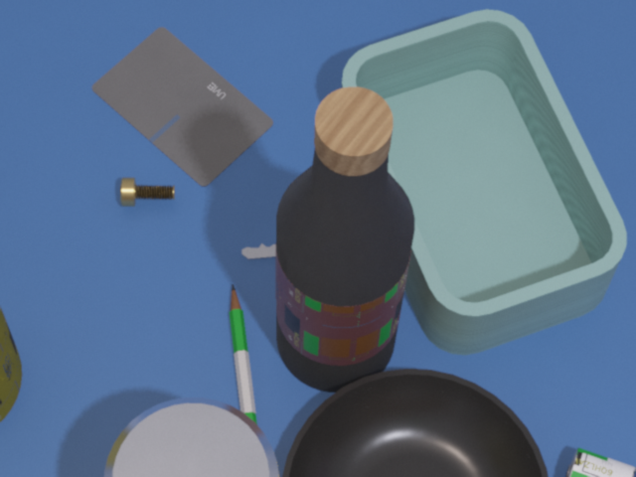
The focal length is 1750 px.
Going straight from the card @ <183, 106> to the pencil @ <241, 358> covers 14.8 cm.
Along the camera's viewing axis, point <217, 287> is 88.8 cm out.
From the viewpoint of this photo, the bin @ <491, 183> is 91.2 cm away.
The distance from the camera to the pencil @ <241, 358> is 86.6 cm.
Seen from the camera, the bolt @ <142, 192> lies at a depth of 89.8 cm.
